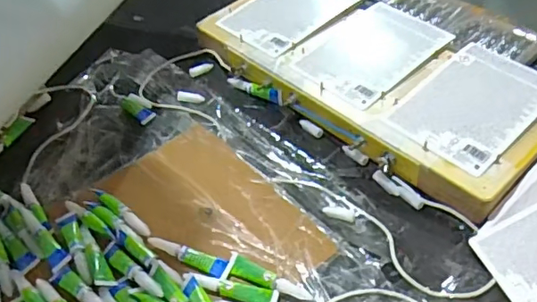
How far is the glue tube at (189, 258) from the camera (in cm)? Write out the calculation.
Edge pixels: (147, 240), (226, 267)
Physical size ≈ 7.6 cm
Apparent size = √((226 - 147)² + (267 - 240)²) = 83 px
Focal length ≈ 540 px
Depth = focal length × physical size / apparent size = 540 × 7.6 / 83 = 49.4 cm
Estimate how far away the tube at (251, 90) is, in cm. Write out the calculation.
Edge pixels: (227, 79), (281, 97)
Physical size ≈ 6.9 cm
Apparent size = √((281 - 227)² + (97 - 79)²) = 57 px
Depth = focal length × physical size / apparent size = 540 × 6.9 / 57 = 65.4 cm
